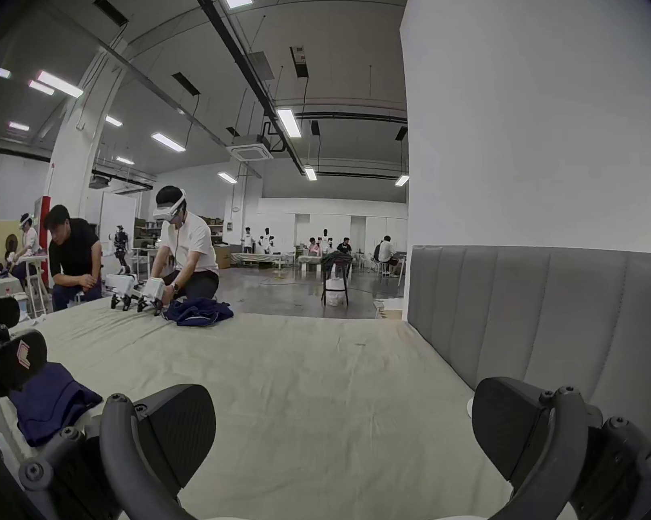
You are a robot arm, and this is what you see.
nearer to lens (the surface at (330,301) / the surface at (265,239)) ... the surface at (330,301)
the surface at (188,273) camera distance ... 4.3 ft
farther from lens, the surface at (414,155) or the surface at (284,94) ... the surface at (284,94)
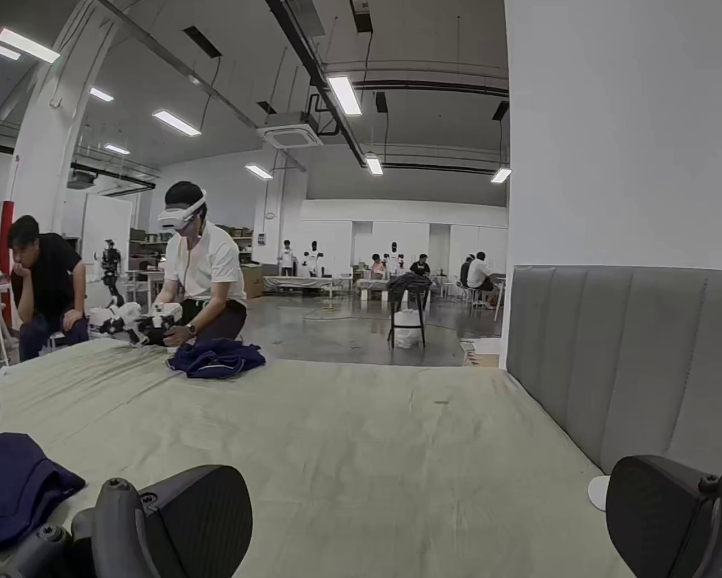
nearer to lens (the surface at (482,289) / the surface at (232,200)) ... the surface at (482,289)
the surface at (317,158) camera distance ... 29.2 ft
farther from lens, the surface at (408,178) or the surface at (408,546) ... the surface at (408,178)
